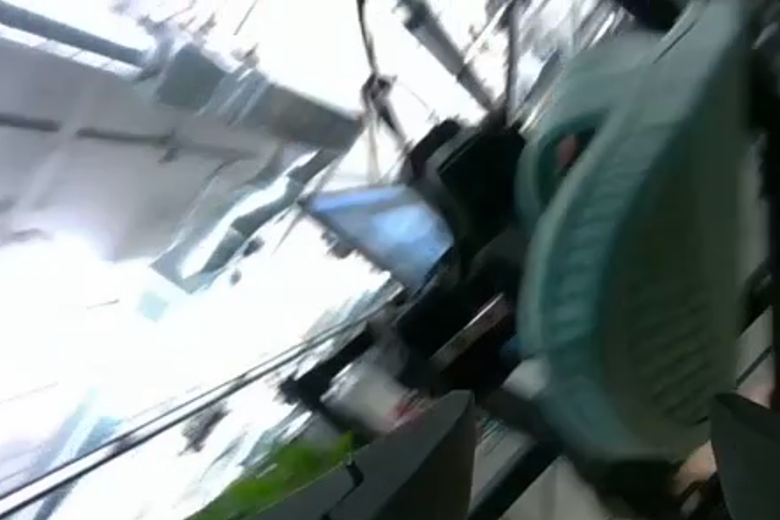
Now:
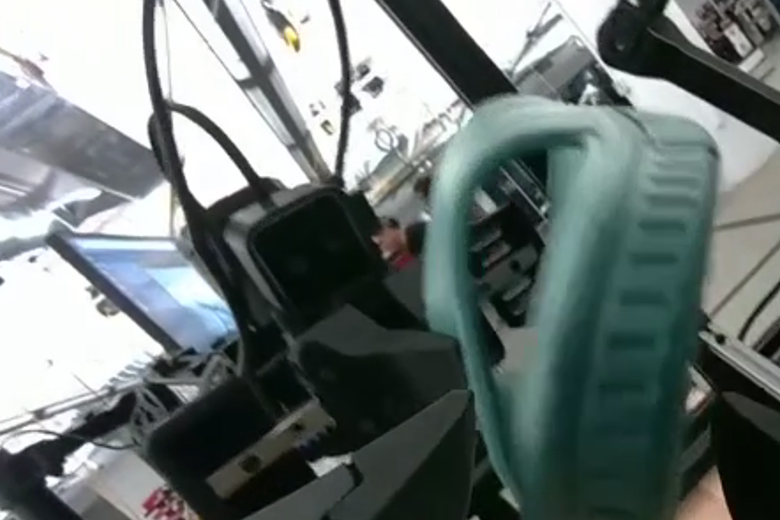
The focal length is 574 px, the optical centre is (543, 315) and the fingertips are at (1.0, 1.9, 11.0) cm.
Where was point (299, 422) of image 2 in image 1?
[489, 312]
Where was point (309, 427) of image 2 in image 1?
[495, 316]
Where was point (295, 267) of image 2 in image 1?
[477, 192]
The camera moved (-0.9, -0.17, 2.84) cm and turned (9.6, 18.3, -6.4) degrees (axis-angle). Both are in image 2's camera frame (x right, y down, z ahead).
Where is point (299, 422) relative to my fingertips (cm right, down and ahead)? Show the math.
In image 1: (489, 312)
Lens distortion: too large to triangulate
Depth by eye ≈ 22.0 cm
Right of the camera = (x - centre x) · depth / focal length = (299 - 543) · 22.0 / 574 = -9.4 cm
Down from the camera = (y - centre y) · depth / focal length = (422 - 315) · 22.0 / 574 = 4.1 cm
From the fingertips = (right, down, depth) - fingertips = (-9.4, 4.1, 22.0) - (1.0, 1.9, 11.0) = (-10.4, 2.2, 11.0) cm
Between the fingers? no
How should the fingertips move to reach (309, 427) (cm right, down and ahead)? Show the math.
In image 1: (495, 316)
Lens distortion: too large to triangulate
Depth by eye ≈ 22.2 cm
Right of the camera = (x - centre x) · depth / focal length = (309 - 543) · 22.2 / 574 = -9.1 cm
Down from the camera = (y - centre y) · depth / focal length = (427 - 315) · 22.2 / 574 = 4.3 cm
From the fingertips = (right, down, depth) - fingertips = (-9.1, 4.3, 22.2) - (1.0, 1.9, 11.0) = (-10.1, 2.4, 11.2) cm
Between the fingers? no
